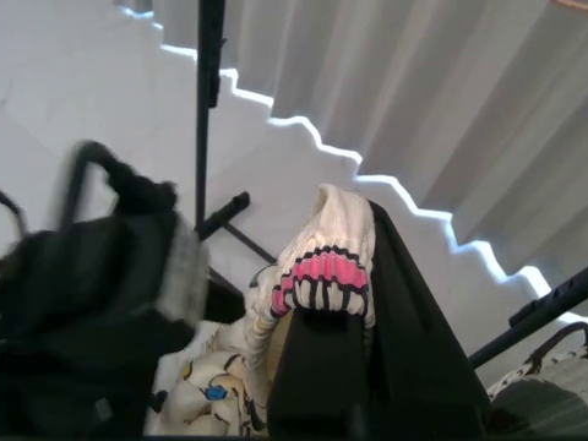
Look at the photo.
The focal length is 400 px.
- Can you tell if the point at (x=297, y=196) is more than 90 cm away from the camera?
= yep
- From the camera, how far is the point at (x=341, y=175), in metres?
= 1.362
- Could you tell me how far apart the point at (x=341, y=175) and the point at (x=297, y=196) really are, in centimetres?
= 18.4
